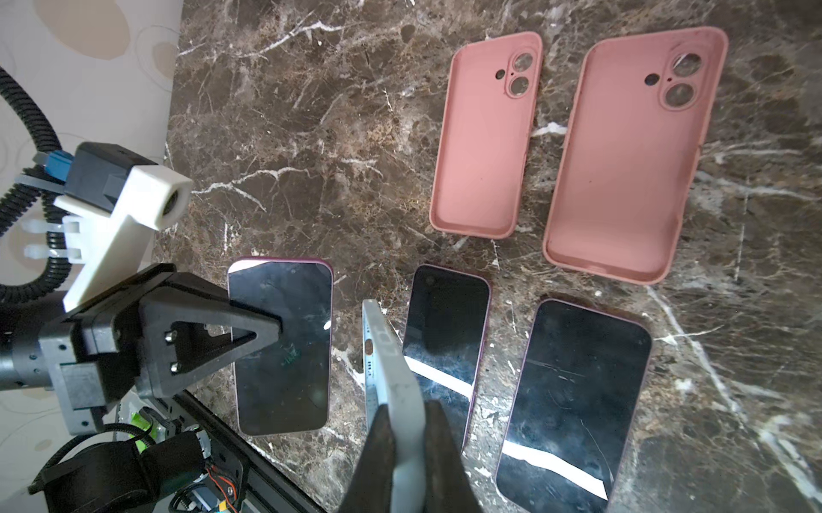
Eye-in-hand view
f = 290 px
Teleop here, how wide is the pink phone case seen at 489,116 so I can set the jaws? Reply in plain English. I'd put it at 3.0in.
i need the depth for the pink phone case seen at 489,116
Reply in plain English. The pink phone case seen at 489,116 sits about 9.5in away.
